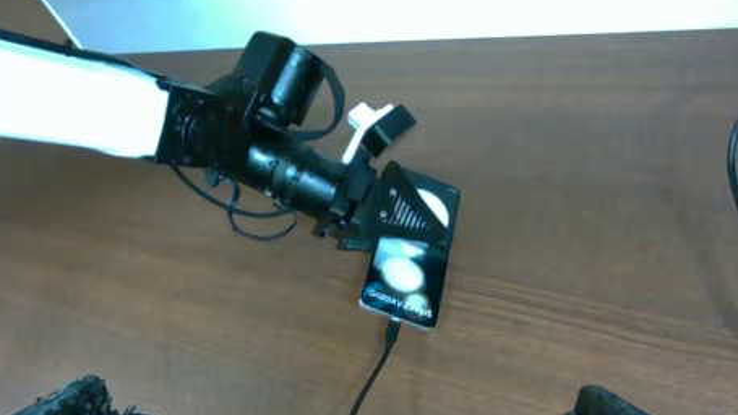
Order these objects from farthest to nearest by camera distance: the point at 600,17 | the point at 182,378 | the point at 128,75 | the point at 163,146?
the point at 600,17
the point at 182,378
the point at 163,146
the point at 128,75

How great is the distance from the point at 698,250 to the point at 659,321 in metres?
0.08

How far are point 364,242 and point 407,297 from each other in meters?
0.07

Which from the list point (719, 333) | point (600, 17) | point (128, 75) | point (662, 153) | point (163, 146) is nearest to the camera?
point (128, 75)

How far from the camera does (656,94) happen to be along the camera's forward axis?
1.913 ft

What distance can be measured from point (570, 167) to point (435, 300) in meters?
0.20

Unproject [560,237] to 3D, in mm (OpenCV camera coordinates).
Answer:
(176, 28, 493)

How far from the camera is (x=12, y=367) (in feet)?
1.83

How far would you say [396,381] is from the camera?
0.44 meters

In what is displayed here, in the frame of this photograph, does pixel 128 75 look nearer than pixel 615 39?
Yes

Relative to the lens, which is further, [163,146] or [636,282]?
[636,282]

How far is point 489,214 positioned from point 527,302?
0.11 meters

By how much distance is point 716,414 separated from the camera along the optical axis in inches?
14.42

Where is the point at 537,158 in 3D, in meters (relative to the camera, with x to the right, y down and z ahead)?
(0.178, -0.052, 0.567)

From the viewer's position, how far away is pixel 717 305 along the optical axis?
41.5cm

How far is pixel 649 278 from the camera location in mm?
445

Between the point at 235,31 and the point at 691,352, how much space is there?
0.78 meters

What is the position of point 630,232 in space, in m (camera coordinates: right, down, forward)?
(0.232, 0.023, 0.478)

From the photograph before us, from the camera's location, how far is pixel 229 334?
514 millimetres

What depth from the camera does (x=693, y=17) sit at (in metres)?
0.62

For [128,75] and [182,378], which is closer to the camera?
[128,75]

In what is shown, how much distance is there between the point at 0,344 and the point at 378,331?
0.45 m

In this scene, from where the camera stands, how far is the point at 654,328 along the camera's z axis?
1.363ft
